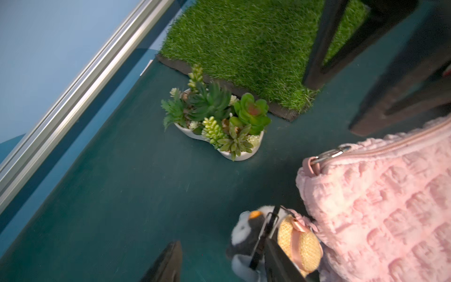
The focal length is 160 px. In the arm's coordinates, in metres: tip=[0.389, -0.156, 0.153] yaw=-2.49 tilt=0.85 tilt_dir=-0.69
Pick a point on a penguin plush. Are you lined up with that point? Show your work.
Penguin plush: pixel (246, 232)
Spot straight below the gripper: (236, 232)
Offset right in the image ≈ 0.009 m
Offset up in the image ≈ 0.000 m
Image right, in the arm's axes = (cos(yaw), sin(yaw)) = (cos(-2.49), sin(-2.49)) = (-0.795, -0.606)
Image up, in the arm's axes = (-sin(yaw), cos(yaw)) = (0.606, -0.795)
Move = offset right * image right + offset up * image up = 0.009 * (-0.795, -0.606) + 0.000 * (0.606, -0.795) = (-0.007, -0.005) m
Goal = tip + move = (0.389, -0.156) + (-0.007, -0.005) = (0.382, -0.161) m
Length of the move = sqrt((-0.007)^2 + (-0.005)^2) = 0.009 m
Lined up (within 0.02 m)? 0.009 < 0.02, so yes
